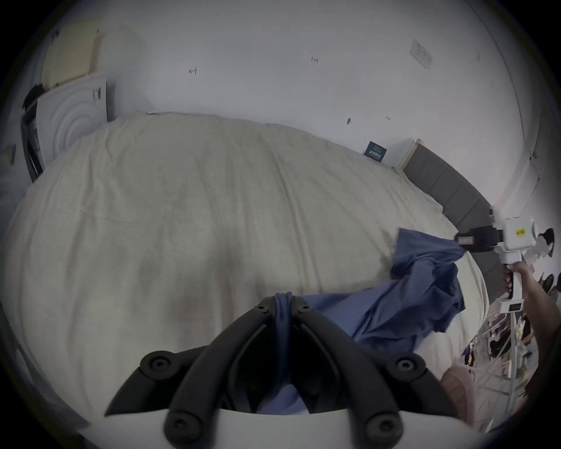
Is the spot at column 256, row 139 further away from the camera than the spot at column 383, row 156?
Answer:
no
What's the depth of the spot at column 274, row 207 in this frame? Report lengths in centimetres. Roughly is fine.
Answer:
31
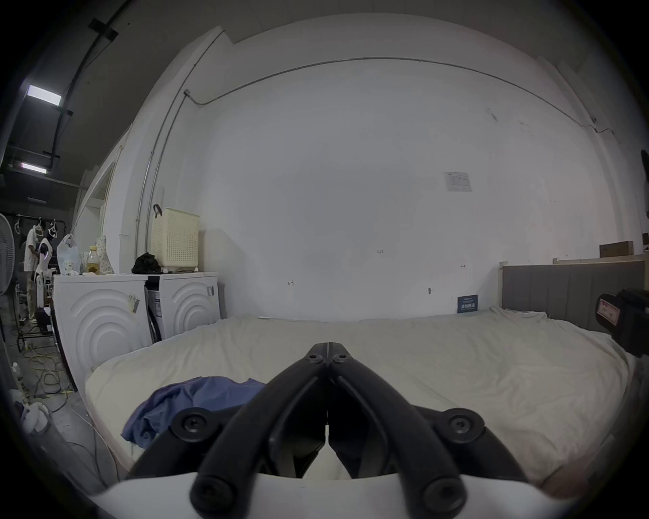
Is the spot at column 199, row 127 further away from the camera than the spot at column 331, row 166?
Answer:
yes
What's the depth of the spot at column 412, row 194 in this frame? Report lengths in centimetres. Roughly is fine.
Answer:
124
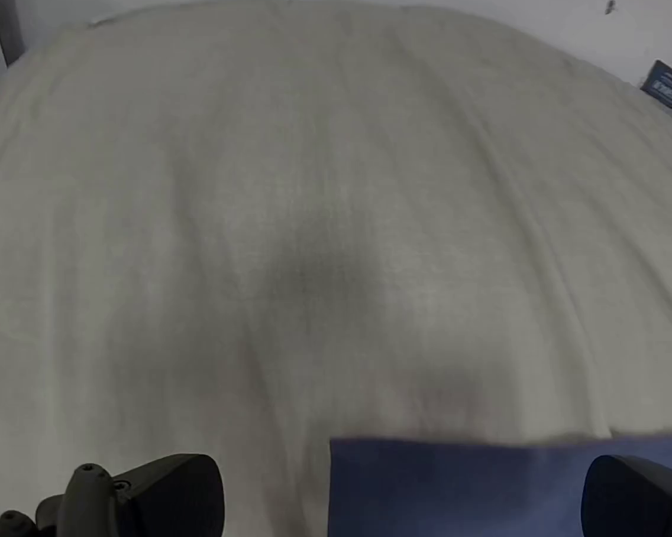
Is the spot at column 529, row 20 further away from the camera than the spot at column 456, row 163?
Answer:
yes
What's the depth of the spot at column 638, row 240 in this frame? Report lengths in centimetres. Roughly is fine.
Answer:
20
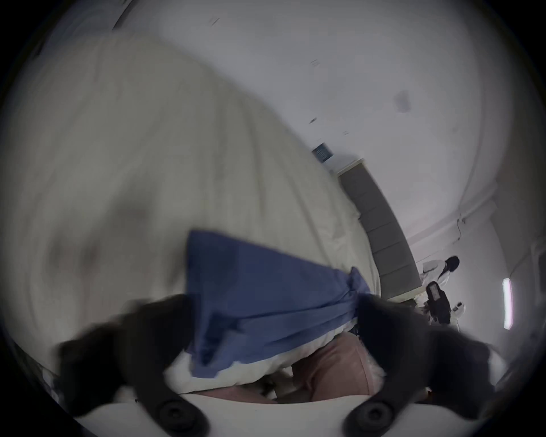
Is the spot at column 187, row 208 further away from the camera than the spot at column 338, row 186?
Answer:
no
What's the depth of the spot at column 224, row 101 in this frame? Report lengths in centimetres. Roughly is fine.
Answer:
43
